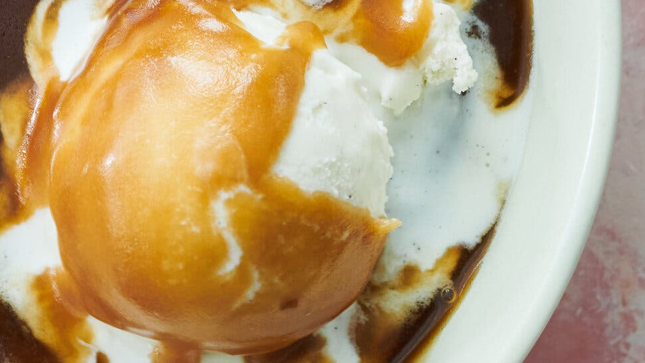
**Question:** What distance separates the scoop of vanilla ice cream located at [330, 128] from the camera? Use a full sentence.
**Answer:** The depth of the scoop of vanilla ice cream located at [330, 128] is 23 cm.

